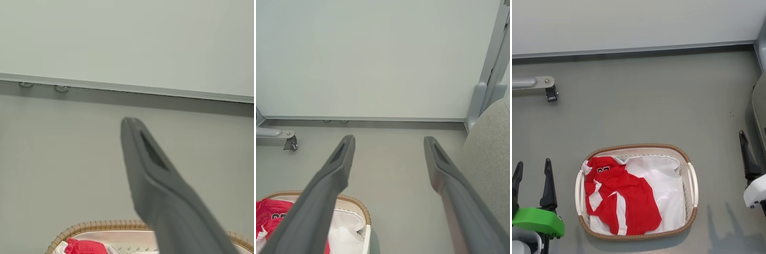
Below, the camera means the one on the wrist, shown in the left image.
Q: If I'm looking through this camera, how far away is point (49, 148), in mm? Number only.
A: 678
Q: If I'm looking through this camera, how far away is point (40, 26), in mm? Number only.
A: 630
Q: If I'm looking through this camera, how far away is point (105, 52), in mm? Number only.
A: 705
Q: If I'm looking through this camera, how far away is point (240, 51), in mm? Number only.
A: 766
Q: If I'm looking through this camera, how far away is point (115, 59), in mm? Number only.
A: 721
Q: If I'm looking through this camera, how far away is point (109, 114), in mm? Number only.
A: 809
